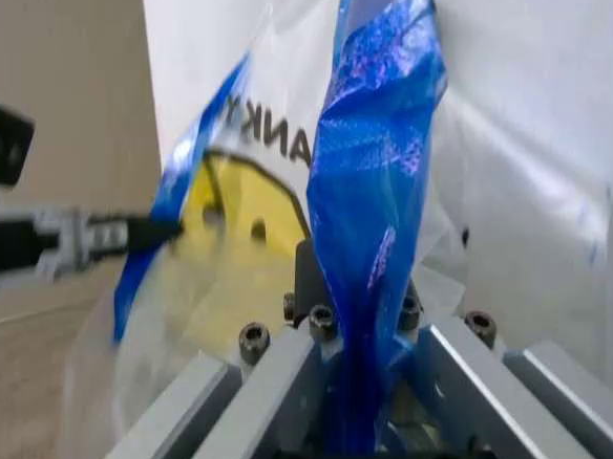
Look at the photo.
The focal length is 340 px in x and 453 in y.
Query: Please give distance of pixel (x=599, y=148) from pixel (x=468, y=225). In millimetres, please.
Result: Approximately 87 mm.
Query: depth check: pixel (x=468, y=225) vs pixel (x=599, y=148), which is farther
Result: Pixel (x=468, y=225).
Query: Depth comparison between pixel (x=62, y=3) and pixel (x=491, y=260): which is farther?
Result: Pixel (x=62, y=3).
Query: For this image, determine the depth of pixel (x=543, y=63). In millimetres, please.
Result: Approximately 235 mm.
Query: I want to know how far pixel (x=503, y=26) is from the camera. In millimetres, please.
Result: Approximately 251 mm.
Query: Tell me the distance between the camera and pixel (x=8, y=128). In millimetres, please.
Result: Approximately 228 mm.
